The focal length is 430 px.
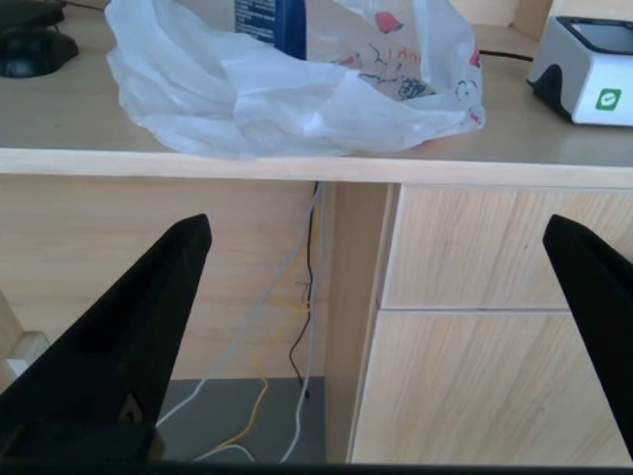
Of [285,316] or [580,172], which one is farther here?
[285,316]

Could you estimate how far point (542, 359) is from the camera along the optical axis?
406 millimetres

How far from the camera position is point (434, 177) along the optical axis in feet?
0.955

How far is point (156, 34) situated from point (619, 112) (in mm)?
366

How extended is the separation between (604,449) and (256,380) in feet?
2.726

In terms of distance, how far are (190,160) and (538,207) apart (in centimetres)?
25.1

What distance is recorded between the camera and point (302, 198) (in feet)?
2.741

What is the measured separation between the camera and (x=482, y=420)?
1.583 ft

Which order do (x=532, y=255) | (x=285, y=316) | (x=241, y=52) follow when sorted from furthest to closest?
(x=285, y=316) > (x=532, y=255) > (x=241, y=52)

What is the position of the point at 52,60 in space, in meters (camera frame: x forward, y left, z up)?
(0.411, 0.246, 0.165)

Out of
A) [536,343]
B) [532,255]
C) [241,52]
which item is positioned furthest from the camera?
[536,343]

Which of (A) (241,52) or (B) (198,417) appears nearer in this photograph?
(A) (241,52)

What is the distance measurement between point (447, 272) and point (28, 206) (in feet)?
2.750

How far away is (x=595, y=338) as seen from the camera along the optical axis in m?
0.099

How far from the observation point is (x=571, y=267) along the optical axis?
0.110 metres

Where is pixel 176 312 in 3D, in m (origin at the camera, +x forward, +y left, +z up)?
(0.103, 0.034, -0.018)

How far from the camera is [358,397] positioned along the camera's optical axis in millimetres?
467

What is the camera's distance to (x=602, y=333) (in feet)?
0.313

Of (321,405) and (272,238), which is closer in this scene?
(272,238)

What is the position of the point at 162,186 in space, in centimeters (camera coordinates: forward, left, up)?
(83.6, 29.7, 9.6)

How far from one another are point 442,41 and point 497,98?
8.8cm

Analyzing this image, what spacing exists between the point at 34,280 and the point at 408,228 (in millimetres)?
942

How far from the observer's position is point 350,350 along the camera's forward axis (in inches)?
21.26
